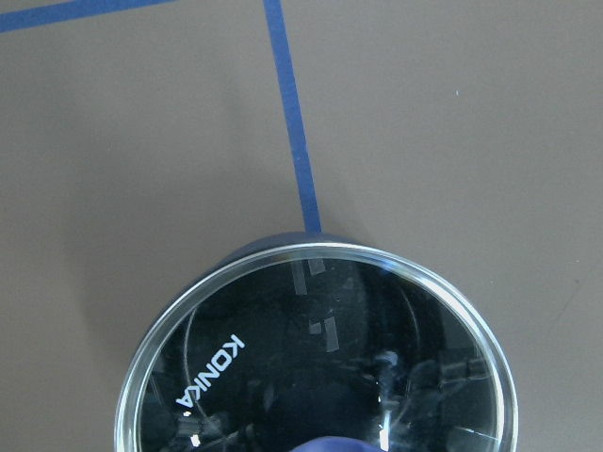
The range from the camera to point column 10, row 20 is 0.252 m.
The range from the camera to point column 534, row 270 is 0.287 m.
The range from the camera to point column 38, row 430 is 0.279 m.
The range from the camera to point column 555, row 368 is 0.295 m.
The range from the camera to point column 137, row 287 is 0.273 m.
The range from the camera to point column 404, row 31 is 0.265 m.
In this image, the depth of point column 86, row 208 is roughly 0.266 m.
